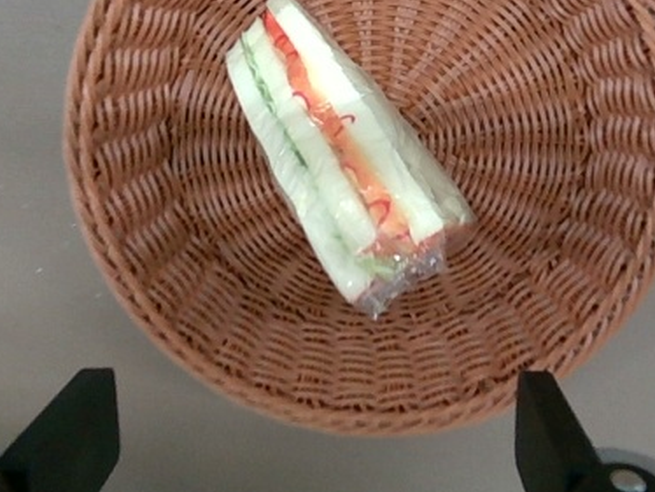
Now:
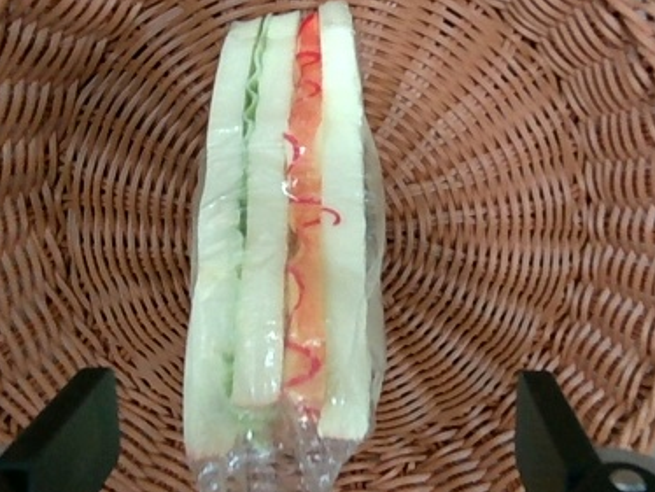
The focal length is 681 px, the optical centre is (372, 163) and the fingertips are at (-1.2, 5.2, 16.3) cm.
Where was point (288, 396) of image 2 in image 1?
[382, 232]
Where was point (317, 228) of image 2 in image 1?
[343, 131]
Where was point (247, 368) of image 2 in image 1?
[349, 231]
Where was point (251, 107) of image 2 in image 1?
[265, 93]
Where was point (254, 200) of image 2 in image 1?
[299, 142]
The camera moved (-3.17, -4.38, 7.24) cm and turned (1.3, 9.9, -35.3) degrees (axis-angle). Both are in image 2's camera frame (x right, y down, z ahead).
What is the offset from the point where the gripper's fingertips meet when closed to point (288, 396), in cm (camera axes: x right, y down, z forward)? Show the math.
In image 1: (382, 232)
Lens distortion: small
With the camera's turn undone = (382, 232) rotated by (-1.3, -9.9, 35.3) degrees = (223, 205)
Parallax in y = 205 - 396 = -191 px
Pixels from centre = 205 - 163 = 42 px
Depth = (focal length * move down - pixels from centre * move ahead) / parallax = (681 * (-4.38) - 42 * 7.24) / (-191) = (-2982.78 - 304.08) / (-191) = -3286.86 / (-191) = 17.2 cm
Right of the camera = (x - centre x) * depth / focal length = (288 - 372) * 17.2 / 681 = -2.1 cm
Down from the camera = (y - centre y) * depth / focal length = (396 - 163) * 17.2 / 681 = 5.9 cm
Offset = (right, down, depth) - fingertips = (-2.1, 5.9, 17.2) - (-1.2, 5.2, 16.3) = (-0.9, 0.7, 0.9) cm
Is that point where the fingertips would close? maybe
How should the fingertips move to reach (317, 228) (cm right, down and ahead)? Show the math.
In image 1: (343, 131)
Lens distortion: small
With the camera's turn undone = (343, 131) rotated by (-1.3, -9.9, 35.3) degrees = (251, 98)
Parallax in y = 98 - 228 = -130 px
Pixels from centre = 98 - 163 = -65 px
Depth = (focal length * move down - pixels from centre * move ahead) / parallax = (681 * (-4.38) - (-65) * 7.24) / (-130) = (-2982.78 - (-470.6)) / (-130) = -2512.18 / (-130) = 19.3 cm
Right of the camera = (x - centre x) * depth / focal length = (317 - 372) * 19.3 / 681 = -1.6 cm
Down from the camera = (y - centre y) * depth / focal length = (228 - 163) * 19.3 / 681 = 1.8 cm
Offset = (right, down, depth) - fingertips = (-1.6, 1.8, 19.3) - (-1.2, 5.2, 16.3) = (-0.4, -3.4, 3.0) cm
Is that point where the fingertips would close? no
